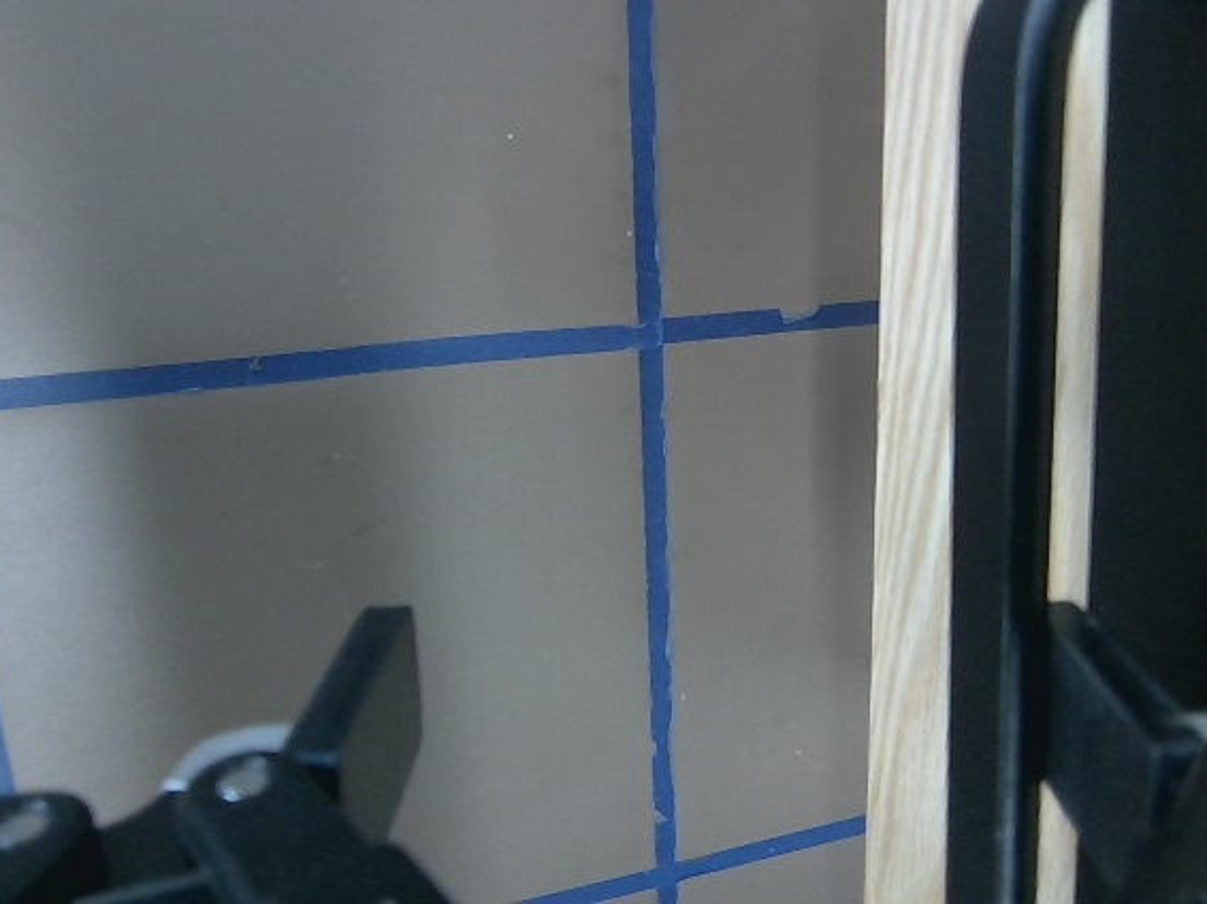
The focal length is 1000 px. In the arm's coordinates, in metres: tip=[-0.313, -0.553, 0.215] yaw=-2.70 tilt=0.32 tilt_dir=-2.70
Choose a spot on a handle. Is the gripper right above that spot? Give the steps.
Handle: pixel (1009, 414)
Going straight down, the gripper lands at: (502, 384)
Gap right in the picture ≈ 0.025 m
Gap up in the picture ≈ 0.041 m (measured in the arm's xy plane; from this camera angle, the point appears below the landing spot)
Picture right, in the arm's axes = (cos(yaw), sin(yaw)) = (cos(-2.70), sin(-2.70)) = (-0.904, -0.427)
Picture up, in the arm's axes = (-sin(yaw), cos(yaw)) = (0.427, -0.904)
Move = gap right · picture right + gap up · picture up = 0.025 · (-0.904, -0.427) + 0.041 · (0.427, -0.904) = (-0.005, -0.048) m
Goal = tip + move = (-0.313, -0.553) + (-0.005, -0.048) = (-0.318, -0.601) m
Distance to move = √((-0.005)² + (-0.048)²) = 0.048 m
Lined up (within 0.02 m)? 0.048 ≥ 0.02, so no
